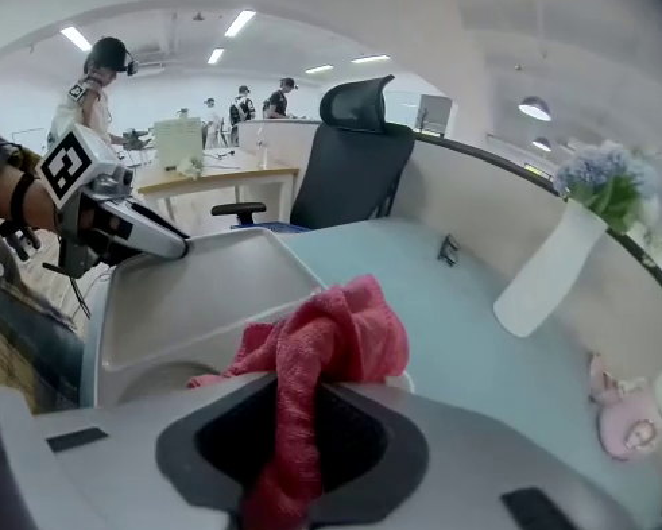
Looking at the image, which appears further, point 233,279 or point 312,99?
point 312,99

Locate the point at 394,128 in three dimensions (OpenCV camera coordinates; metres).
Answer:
(0.171, -0.349, 0.470)

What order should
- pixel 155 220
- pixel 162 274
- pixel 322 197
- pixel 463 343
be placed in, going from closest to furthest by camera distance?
1. pixel 162 274
2. pixel 155 220
3. pixel 463 343
4. pixel 322 197

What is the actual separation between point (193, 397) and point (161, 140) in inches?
49.68

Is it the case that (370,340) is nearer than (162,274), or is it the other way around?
(370,340)

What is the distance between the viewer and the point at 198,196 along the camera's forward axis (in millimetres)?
2470

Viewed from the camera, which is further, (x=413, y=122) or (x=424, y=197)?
(x=413, y=122)

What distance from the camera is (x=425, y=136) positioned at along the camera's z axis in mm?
531

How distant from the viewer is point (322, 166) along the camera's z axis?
0.745m

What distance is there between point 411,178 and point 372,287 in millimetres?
595

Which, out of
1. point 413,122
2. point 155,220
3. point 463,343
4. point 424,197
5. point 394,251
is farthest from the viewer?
point 413,122

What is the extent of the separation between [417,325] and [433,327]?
0.091ft

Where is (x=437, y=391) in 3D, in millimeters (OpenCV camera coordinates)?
(131, 147, 208)

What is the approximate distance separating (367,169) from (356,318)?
549 millimetres

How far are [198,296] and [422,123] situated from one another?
5.645m

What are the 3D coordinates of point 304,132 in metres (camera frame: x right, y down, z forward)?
(-0.119, -0.668, 0.922)

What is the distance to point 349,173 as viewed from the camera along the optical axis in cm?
62.0

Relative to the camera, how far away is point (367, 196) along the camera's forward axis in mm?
558

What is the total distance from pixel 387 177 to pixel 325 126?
431 millimetres

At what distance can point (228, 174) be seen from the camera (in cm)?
83.5

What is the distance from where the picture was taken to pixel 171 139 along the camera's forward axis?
0.767 m

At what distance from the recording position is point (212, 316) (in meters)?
0.143

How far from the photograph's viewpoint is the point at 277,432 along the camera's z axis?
7.6 centimetres
